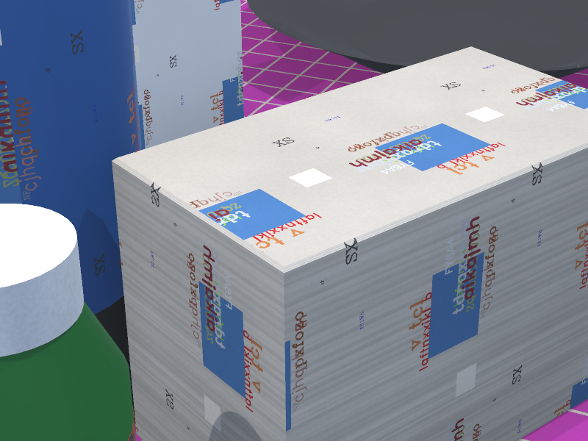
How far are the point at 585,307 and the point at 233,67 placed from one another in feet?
0.689

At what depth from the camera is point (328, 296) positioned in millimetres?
232

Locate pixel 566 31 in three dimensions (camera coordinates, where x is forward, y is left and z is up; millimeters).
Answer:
(565, -132, 91)

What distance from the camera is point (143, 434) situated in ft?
0.983

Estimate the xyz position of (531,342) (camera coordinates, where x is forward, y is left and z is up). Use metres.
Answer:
(0.286, -0.058, -0.030)

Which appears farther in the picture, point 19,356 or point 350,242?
point 350,242

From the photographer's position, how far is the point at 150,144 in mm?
451

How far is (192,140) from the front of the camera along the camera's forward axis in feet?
0.896

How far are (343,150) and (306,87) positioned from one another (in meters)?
0.251

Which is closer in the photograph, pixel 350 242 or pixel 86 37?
pixel 350 242

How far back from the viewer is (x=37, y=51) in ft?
0.803

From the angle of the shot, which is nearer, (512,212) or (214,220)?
(214,220)

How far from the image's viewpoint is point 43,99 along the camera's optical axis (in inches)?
9.84

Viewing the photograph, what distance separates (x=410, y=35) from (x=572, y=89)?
268 mm

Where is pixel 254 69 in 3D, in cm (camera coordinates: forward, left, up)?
(53.4, 1.8, 6.9)

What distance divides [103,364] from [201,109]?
264mm

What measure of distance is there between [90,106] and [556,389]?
14.0cm

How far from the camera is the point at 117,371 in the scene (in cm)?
21.0

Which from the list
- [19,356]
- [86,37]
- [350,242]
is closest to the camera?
[19,356]

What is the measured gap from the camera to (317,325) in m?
0.234

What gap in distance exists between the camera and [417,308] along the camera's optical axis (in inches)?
9.93

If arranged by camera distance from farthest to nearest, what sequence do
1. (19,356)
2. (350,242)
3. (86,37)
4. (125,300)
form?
1. (125,300)
2. (86,37)
3. (350,242)
4. (19,356)

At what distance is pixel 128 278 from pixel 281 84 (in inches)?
9.95
